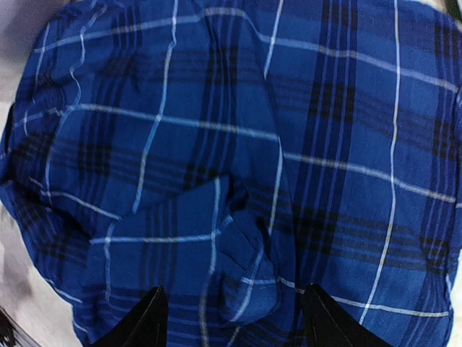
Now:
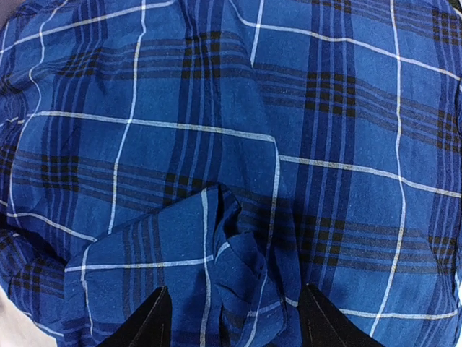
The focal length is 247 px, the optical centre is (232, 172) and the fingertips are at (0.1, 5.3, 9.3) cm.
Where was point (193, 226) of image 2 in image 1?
[207, 208]
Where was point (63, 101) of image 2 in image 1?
[101, 97]
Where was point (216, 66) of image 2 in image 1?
[233, 75]
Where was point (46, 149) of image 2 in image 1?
[84, 137]
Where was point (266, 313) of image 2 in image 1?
[260, 285]
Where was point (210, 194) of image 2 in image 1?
[222, 183]
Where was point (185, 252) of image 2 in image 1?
[197, 229]
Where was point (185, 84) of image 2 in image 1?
[207, 89]
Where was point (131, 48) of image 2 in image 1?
[163, 56]
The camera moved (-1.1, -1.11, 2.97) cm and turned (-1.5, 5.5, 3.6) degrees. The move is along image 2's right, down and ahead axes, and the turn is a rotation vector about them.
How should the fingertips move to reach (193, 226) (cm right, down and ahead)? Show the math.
In image 1: (207, 208)
Lens distortion: small
Without the rotation = (207, 208) rotated by (1.5, -5.5, -3.6) degrees = (185, 204)
Disparity in y = 204 − 226 = -22 px
Pixels from centre = 204 − 172 = 32 px
Depth = (focal length × move down − pixels from centre × move ahead) ÷ disparity = (247 × (-1.11) − 32 × 2.97) ÷ (-22) = (-274.17 − 95.04) ÷ (-22) = -369.21 ÷ (-22) = 16.8 cm
Right of the camera = (x − centre x) × depth ÷ focal length = (193 − 232) × 16.8 ÷ 247 = -2.7 cm
Down from the camera = (y − centre y) × depth ÷ focal length = (226 − 172) × 16.8 ÷ 247 = 3.7 cm
From the fingertips = (right, down, depth) − fingertips = (-2.7, 3.7, 16.8) − (0.1, 5.3, 9.3) = (-2.8, -1.6, 7.5) cm
Between the fingers? no
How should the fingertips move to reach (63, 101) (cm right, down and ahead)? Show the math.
In image 1: (101, 97)
Lens distortion: too large to triangulate
Estimated depth ≈ 17.0 cm
Right of the camera ≈ -14.4 cm
Down from the camera ≈ -6.1 cm
From the fingertips = (right, down, depth) − fingertips = (-14.4, -6.1, 17.0) − (0.1, 5.3, 9.3) = (-14.5, -11.4, 7.7) cm
Between the fingers? no
